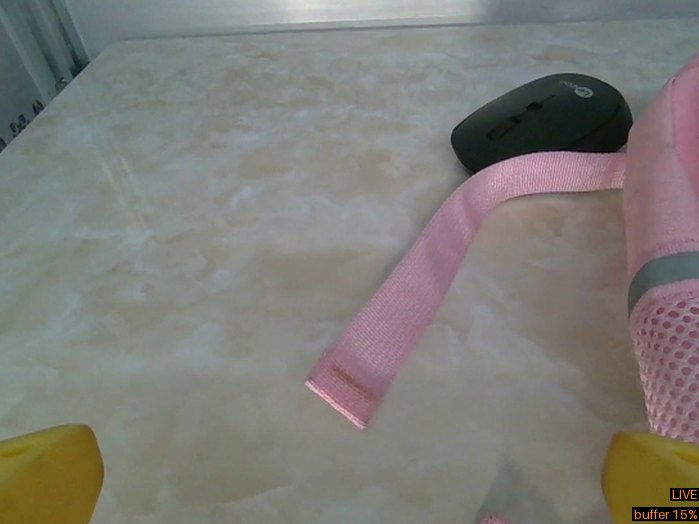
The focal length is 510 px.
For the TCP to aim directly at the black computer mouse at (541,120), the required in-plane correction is 95 mm right and 30 mm up.
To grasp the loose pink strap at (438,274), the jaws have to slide right.
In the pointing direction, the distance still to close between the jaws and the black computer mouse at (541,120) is 189 mm.
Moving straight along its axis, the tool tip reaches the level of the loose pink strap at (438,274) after 126 mm.
